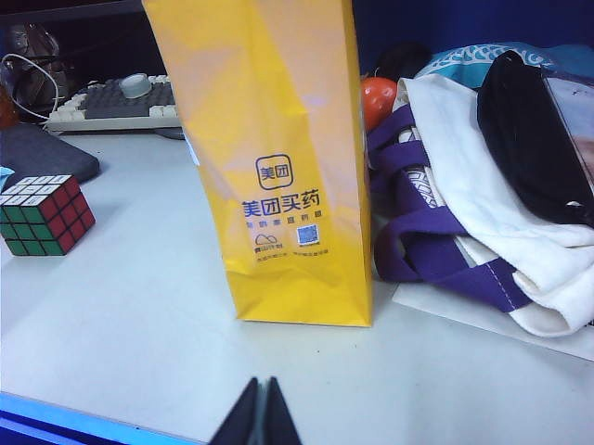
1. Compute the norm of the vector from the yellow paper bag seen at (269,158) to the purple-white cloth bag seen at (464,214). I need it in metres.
Approximately 0.147 m.
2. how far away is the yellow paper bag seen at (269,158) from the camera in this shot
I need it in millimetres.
Roughly 228 mm.
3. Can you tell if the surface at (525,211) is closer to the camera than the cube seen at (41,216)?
yes
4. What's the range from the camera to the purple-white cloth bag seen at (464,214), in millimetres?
Around 291 mm.
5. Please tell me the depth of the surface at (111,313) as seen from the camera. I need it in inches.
Its depth is about 13.2 in.
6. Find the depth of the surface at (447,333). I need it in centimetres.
About 27.7 cm.
